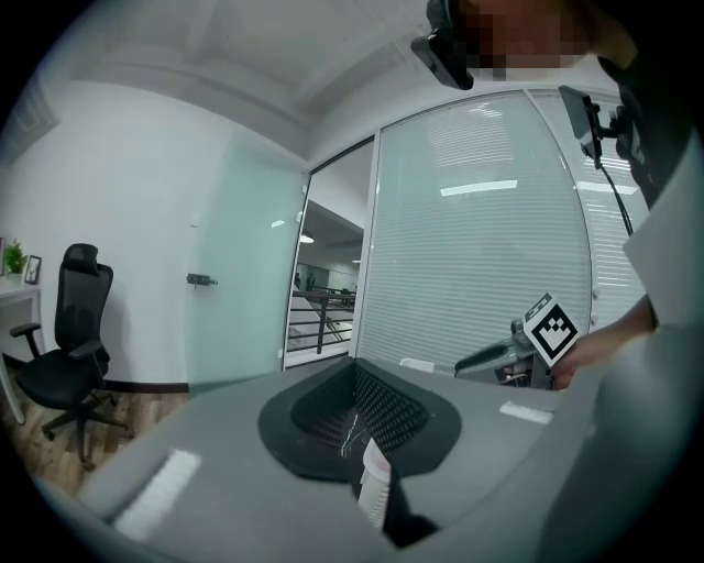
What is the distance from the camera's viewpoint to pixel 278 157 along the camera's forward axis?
1430 mm

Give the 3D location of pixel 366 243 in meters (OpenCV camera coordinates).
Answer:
(0.097, -0.218, 1.019)

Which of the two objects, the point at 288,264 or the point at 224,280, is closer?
the point at 224,280

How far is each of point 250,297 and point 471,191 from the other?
177.0 centimetres

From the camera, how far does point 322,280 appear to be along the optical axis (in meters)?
3.504

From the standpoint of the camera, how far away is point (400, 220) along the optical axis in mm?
902

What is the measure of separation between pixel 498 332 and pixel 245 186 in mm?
2015

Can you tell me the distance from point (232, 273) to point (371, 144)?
1642mm

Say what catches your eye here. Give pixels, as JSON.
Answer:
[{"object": "office chair", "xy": [66, 341]}]

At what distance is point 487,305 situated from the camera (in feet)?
1.914

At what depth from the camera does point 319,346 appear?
7.762 ft

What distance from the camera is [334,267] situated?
359.8cm

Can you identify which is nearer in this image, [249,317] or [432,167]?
[432,167]

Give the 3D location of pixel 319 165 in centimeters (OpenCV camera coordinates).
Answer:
(-34.8, -124.4, 160.4)

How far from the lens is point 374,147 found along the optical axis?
1.098 m

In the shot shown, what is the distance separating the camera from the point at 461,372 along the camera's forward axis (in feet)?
0.706

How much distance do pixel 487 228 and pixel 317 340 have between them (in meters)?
2.424
